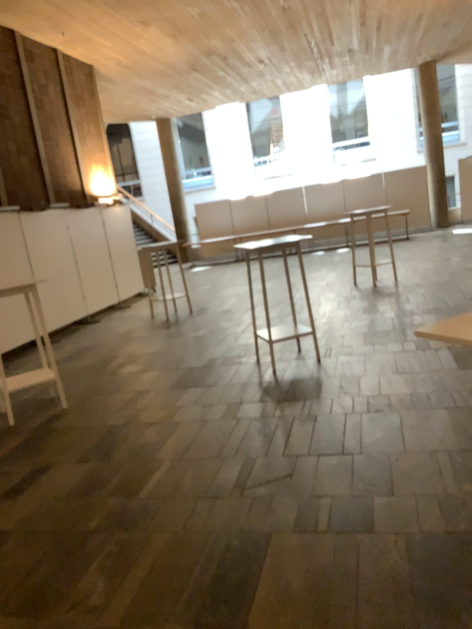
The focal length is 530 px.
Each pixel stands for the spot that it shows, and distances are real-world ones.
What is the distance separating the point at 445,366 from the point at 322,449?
5.49 ft

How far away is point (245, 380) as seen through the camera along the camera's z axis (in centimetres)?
478

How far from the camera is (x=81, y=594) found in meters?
2.30

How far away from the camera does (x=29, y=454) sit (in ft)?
12.8

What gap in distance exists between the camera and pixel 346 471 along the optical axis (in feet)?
9.78

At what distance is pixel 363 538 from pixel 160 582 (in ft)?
3.02

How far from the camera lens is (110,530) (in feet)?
9.04

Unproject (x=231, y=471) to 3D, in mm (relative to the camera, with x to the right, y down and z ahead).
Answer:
(-23, 989, 3184)

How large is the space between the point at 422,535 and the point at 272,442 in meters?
1.31

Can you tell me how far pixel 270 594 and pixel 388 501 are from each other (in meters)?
0.83

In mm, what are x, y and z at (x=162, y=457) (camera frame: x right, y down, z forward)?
(-483, 995, 3521)

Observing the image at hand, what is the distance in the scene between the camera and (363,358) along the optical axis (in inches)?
190

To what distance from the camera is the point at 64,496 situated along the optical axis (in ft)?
10.5

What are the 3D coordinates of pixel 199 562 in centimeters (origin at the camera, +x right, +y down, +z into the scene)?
(-16, 115, 238)

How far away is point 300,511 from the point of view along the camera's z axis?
266 centimetres

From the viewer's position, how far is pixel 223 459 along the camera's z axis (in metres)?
3.36
